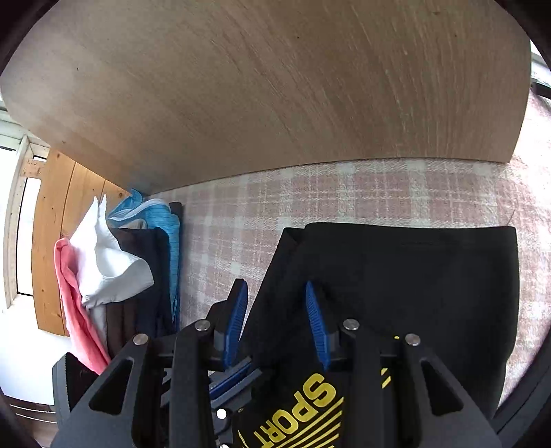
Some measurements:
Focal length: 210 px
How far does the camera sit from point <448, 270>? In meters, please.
about 0.085 m
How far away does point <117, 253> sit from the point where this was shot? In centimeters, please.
about 15.1 cm
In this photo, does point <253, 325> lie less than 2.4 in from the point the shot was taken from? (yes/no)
no
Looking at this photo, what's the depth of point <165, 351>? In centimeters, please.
about 6.6 cm
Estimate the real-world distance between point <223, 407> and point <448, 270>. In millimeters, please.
about 167 mm
